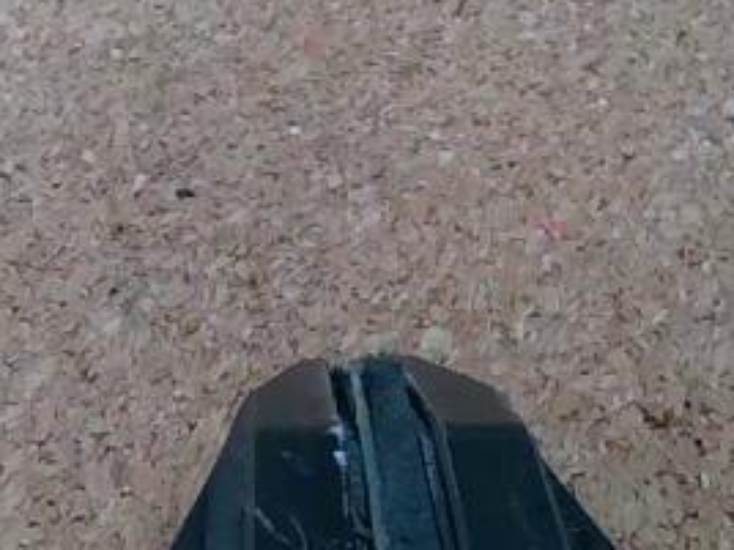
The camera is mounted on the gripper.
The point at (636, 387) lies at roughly 4 inches from the camera.
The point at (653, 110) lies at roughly 5 inches from the camera.
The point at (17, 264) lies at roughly 5 inches from the camera.
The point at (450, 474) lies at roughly 3 inches from the camera.
